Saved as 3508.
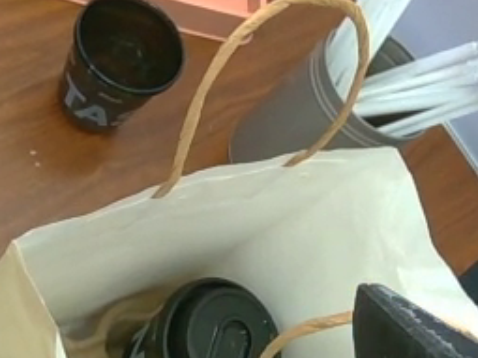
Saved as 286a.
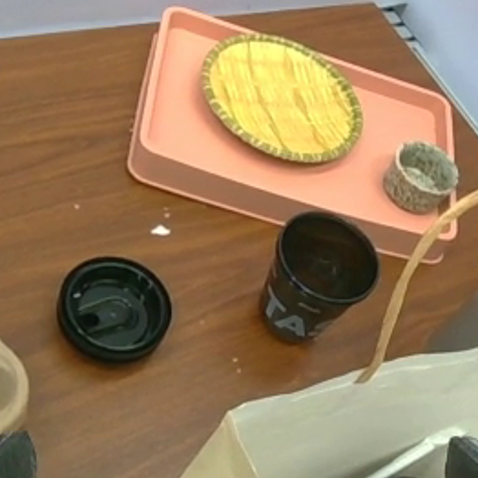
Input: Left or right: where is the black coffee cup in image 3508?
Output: left
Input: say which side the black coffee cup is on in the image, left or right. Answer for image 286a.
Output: right
